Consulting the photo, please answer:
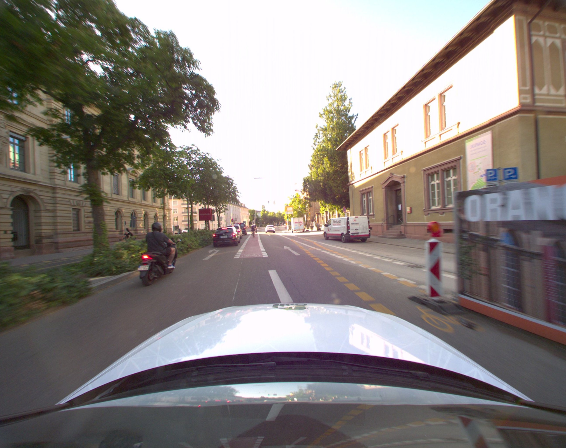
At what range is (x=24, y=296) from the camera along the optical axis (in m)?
3.77

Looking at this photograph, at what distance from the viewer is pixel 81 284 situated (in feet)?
15.8

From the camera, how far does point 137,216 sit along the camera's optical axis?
3172cm

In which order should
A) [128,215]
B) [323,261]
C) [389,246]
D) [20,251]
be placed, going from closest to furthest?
1. [323,261]
2. [389,246]
3. [20,251]
4. [128,215]

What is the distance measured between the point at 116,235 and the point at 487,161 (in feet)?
116

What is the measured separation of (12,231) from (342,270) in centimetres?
2264

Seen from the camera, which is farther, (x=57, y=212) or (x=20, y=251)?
(x=57, y=212)

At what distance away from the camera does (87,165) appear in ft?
28.2

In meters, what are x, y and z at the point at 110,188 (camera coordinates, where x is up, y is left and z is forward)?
(4.16, 21.99, 26.36)

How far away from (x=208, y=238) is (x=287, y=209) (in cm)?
2762

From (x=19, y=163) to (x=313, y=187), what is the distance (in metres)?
25.4

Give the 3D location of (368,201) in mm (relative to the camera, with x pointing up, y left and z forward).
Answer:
(2134, -8141, 21280)

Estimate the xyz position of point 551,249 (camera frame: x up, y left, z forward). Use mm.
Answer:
(-320, -3177, 2541)

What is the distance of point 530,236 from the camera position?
2.77 m

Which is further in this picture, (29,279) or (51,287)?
(51,287)

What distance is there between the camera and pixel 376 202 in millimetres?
19656

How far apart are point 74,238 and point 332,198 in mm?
27166

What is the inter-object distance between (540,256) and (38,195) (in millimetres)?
26991

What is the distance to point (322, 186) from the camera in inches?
1113

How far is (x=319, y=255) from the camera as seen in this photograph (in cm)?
1008

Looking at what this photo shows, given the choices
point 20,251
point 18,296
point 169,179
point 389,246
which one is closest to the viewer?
point 18,296

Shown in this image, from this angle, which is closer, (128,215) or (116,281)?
(116,281)

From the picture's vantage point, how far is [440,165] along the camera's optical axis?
12.7 m
